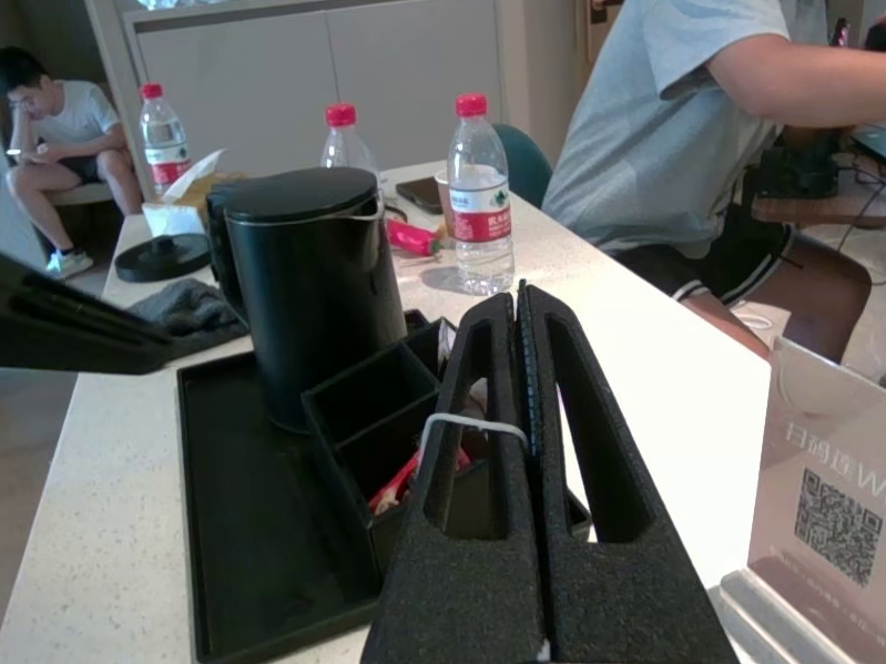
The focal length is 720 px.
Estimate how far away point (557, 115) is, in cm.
257.4
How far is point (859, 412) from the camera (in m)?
0.303
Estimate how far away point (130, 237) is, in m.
1.097
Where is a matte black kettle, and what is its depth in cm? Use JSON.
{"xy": [305, 274], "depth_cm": 52.1}
